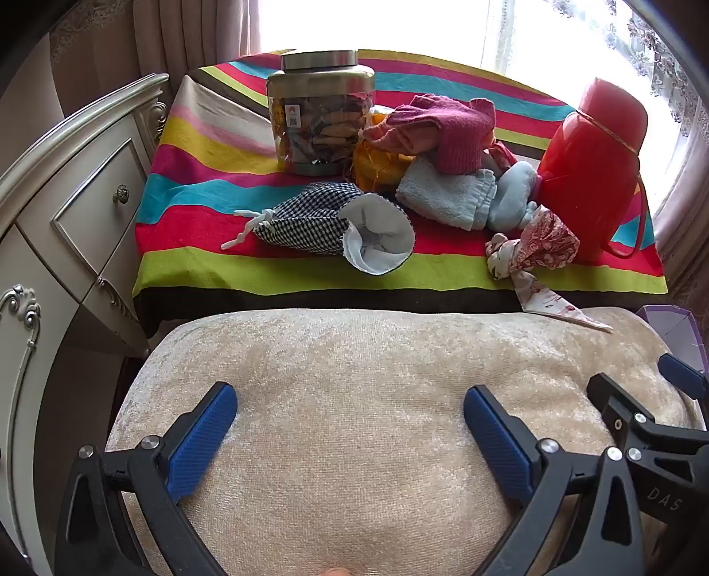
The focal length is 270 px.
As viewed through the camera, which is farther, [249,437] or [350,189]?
[350,189]

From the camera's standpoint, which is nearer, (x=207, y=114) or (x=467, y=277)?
(x=467, y=277)

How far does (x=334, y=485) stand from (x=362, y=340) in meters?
0.070

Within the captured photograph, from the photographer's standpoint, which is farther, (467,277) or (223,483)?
(467,277)

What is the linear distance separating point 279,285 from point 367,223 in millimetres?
88

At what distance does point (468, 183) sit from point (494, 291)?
4.89 inches

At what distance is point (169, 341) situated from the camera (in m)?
0.142

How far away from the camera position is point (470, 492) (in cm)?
7.4

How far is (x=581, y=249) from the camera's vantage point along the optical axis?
0.234 metres

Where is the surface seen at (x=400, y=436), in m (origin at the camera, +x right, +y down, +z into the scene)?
(0.020, 0.051, 0.097)

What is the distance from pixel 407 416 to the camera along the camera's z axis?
0.104 metres

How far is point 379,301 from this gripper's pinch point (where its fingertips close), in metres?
0.097

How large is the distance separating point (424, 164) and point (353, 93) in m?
0.118

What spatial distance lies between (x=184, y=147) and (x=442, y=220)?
1.089 ft

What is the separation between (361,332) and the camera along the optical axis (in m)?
0.137

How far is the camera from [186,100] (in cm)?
25.0

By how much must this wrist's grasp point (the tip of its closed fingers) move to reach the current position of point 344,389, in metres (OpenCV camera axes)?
(-0.002, 0.001, -0.018)

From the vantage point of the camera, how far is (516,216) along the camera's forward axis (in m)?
0.222

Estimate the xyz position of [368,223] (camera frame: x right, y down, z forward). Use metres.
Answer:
(0.015, -0.065, 0.210)

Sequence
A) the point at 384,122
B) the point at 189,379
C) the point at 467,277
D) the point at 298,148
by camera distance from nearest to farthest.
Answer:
the point at 189,379, the point at 467,277, the point at 384,122, the point at 298,148

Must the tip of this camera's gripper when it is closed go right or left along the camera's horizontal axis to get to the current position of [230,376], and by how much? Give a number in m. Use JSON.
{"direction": "left", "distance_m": 0.058}

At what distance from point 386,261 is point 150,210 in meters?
0.291

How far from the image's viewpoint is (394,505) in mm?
74

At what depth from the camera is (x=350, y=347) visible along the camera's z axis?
0.425ft

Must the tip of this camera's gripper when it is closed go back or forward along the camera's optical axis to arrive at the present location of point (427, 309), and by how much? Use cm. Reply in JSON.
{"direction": "forward", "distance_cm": 8.3}

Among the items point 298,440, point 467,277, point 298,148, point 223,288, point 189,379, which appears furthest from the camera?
point 298,148

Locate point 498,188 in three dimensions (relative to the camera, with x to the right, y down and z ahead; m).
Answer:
(0.170, -0.133, 0.257)
